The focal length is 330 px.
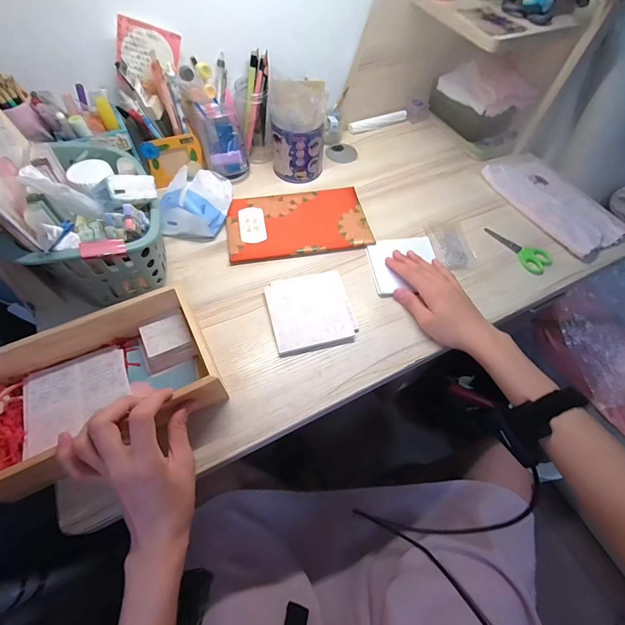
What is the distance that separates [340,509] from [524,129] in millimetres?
797

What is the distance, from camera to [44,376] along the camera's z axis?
37.3 cm

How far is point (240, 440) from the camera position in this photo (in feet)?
1.193

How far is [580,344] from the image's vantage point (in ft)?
2.401

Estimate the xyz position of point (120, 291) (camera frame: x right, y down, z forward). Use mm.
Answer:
(-238, -26, 413)

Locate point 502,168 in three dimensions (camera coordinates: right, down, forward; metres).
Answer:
(0.359, -0.273, 0.630)

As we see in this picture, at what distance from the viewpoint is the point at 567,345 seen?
0.750 metres

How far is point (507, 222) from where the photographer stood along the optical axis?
1.840 ft

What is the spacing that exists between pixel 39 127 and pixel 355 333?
47.4 centimetres

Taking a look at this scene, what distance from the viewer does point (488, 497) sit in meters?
0.541

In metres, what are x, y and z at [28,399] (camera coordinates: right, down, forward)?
(-0.305, 0.093, 0.358)

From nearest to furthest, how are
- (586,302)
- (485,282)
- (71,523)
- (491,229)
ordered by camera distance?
(71,523)
(485,282)
(491,229)
(586,302)

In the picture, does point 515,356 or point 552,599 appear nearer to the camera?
point 515,356

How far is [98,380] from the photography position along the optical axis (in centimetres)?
37.5

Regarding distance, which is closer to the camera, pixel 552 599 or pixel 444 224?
pixel 444 224

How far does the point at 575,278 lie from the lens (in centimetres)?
51.7

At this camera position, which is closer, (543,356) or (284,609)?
(284,609)

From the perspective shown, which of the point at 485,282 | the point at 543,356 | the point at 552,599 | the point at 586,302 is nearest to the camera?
the point at 485,282

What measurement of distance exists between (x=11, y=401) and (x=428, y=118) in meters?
0.831

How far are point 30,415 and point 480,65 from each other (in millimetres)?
834

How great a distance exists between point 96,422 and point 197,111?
0.453 m

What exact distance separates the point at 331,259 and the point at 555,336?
62.1 centimetres

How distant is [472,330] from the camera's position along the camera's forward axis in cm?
38.8
